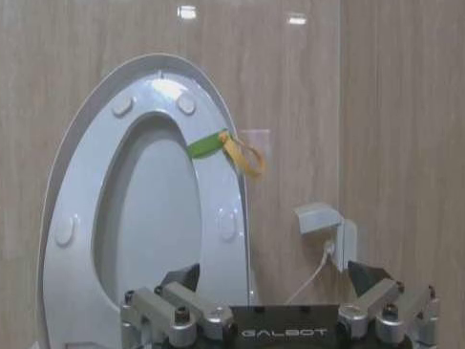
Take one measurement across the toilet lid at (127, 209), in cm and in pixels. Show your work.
Physical size: about 36.6 cm
Edges: (43, 213), (244, 204)
Apparent size = sqrt((244 - 43)^2 + (213 - 204)^2) = 201 px
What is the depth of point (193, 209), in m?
0.638
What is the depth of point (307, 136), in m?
0.955
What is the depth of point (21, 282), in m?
0.887
